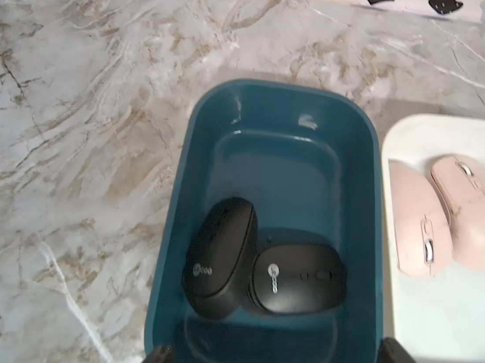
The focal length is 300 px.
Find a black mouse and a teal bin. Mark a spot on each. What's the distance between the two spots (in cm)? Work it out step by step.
Black mouse: pixel (296, 283), depth ≈ 24.6 cm
Teal bin: pixel (282, 146), depth ≈ 31.1 cm
Offset in the image plane ≈ 11.6 cm
Depth offset = 31.1 - 24.6 = 6.5 cm
Total distance = sqrt(offset in the image plane^2 + depth offset^2) = sqrt(11.6^2 + 6.5^2) = 13.3 cm
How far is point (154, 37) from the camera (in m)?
0.350
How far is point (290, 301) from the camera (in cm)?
24.1
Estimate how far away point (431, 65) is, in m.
0.373
